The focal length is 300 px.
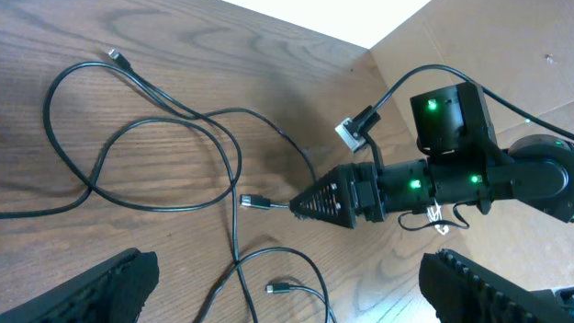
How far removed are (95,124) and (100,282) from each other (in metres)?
0.282

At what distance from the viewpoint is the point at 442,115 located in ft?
0.965

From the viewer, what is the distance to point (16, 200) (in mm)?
239

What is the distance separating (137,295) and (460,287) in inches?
3.43

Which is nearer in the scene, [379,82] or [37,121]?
[37,121]

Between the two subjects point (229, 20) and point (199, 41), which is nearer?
point (199, 41)

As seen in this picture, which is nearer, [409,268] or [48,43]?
[48,43]

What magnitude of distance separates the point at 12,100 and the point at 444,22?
94.0 centimetres

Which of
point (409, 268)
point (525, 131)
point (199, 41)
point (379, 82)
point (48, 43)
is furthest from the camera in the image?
point (379, 82)

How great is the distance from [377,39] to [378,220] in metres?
0.785

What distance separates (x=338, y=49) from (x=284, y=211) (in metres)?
0.552

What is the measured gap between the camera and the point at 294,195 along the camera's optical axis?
1.497ft

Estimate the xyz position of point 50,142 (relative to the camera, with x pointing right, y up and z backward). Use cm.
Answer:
(-21.3, 1.7, -27.0)

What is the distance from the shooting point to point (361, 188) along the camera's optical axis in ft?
1.043

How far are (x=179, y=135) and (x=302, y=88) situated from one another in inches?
12.12

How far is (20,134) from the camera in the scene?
0.257 metres

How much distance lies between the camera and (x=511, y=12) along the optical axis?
2.355ft

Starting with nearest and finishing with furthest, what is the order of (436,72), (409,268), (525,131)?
(409,268) < (525,131) < (436,72)

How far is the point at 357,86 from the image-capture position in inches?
31.19

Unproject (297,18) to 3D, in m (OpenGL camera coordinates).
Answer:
(0.023, 0.325, -0.678)

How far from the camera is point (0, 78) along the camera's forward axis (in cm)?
26.5

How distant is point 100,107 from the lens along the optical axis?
31.3 cm

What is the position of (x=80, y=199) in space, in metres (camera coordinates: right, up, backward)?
(-0.184, -0.033, -0.266)
